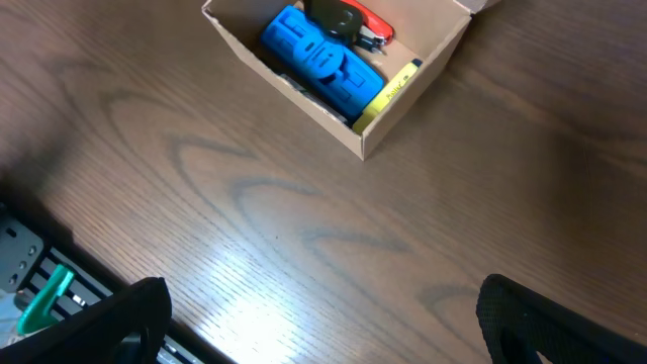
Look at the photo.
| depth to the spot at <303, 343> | 34.0 centimeters |
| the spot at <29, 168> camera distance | 40.9 centimeters |
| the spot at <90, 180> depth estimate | 39.6 centimeters |
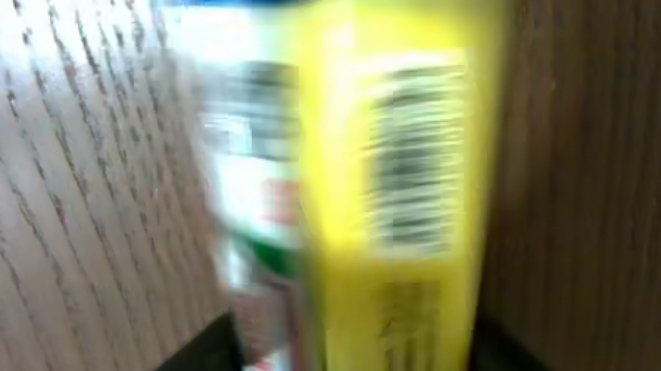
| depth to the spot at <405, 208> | 6.1 centimeters |
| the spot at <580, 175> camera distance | 8.1 centimeters |
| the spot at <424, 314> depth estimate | 6.8 centimeters |
